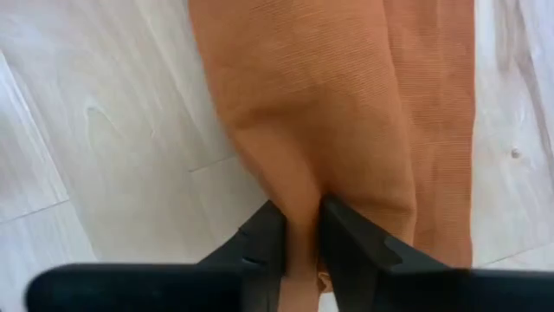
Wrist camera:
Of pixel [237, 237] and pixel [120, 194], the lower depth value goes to pixel [237, 237].
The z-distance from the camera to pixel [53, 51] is 100 millimeters.
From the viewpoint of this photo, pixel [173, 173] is 107 millimeters away.
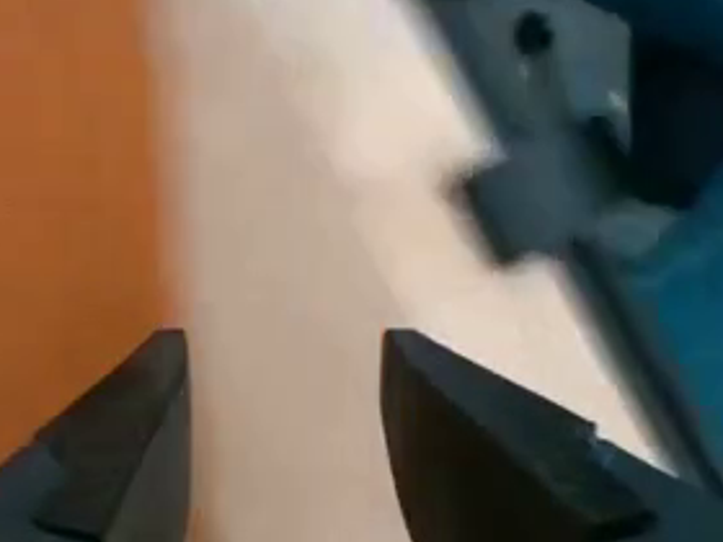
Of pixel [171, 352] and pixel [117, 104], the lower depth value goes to pixel [171, 352].
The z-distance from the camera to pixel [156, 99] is 169 millimeters.
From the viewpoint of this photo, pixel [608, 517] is 66 millimeters away.
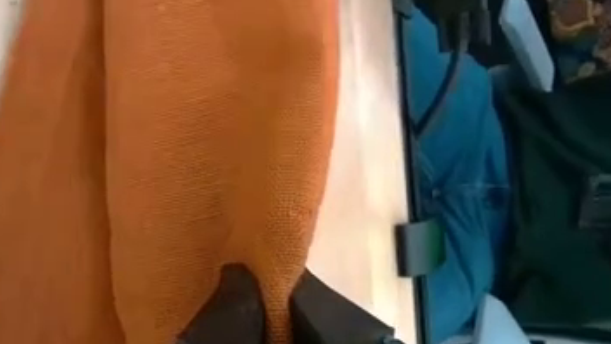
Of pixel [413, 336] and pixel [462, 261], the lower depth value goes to pixel [413, 336].
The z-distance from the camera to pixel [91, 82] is 124 millimeters.
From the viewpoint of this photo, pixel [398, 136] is 287 millimeters away.
